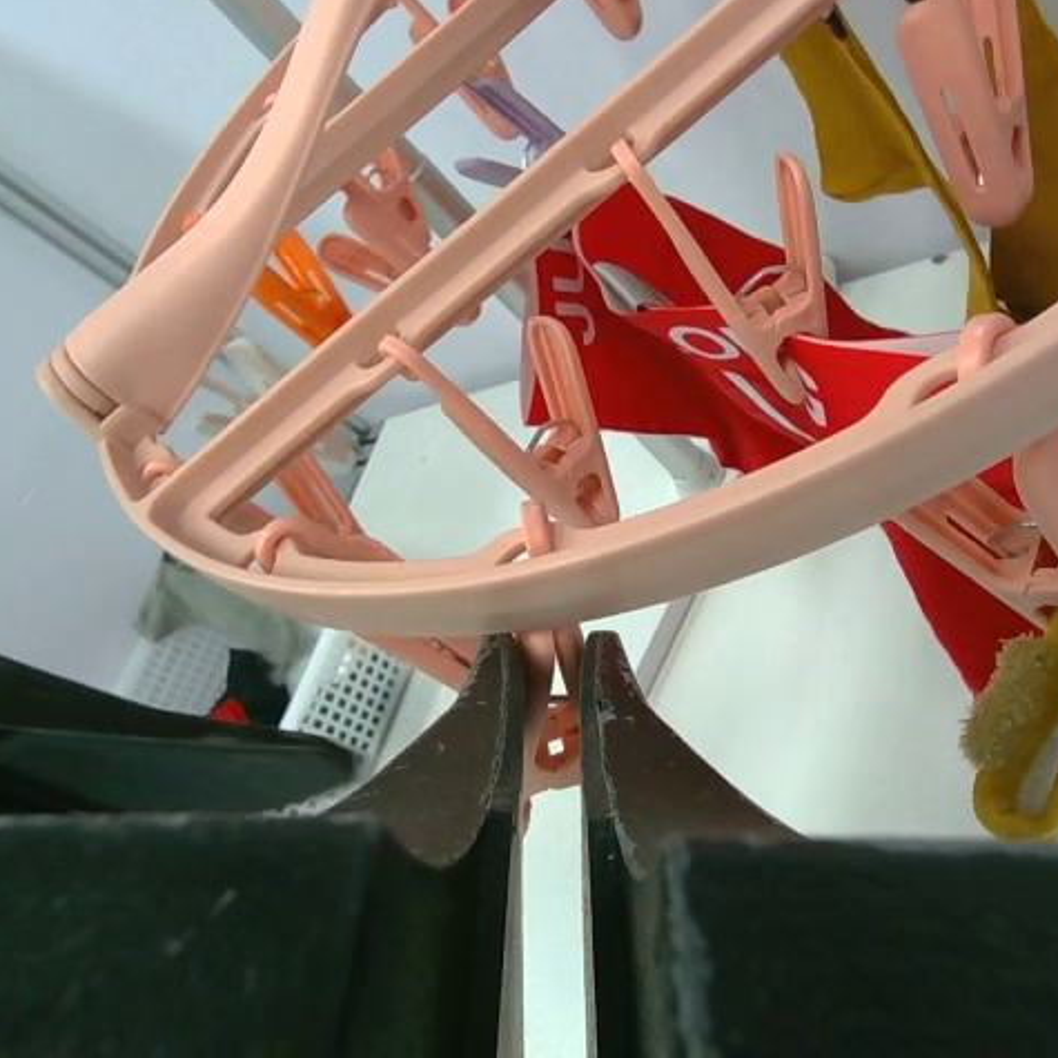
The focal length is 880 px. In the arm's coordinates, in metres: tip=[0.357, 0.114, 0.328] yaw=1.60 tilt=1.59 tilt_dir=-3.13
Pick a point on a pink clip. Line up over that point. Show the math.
Pink clip: at (956, 38)
Spot straight below the gripper: (561, 649)
Error right in the picture ~ 0.101 m
Error up in the picture ~ 0.110 m
Picture right, in the arm's axes = (cos(yaw), sin(yaw)) = (cos(1.60), sin(1.60)) = (-0.029, 1.000)
Picture up, in the arm's axes = (-sin(yaw), cos(yaw)) = (-1.000, -0.029)
Move = error right * picture right + error up * picture up = 0.101 * (-0.029, 1.000) + 0.110 * (-1.000, -0.029) = (-0.113, 0.098) m
New position = tip + move = (0.357, 0.114) + (-0.113, 0.098) = (0.244, 0.212) m
Length of the move = sqrt((-0.113)**2 + 0.098**2) = 0.150 m
Lined up before moving (within 0.02 m)? 0.150 >= 0.02, so no
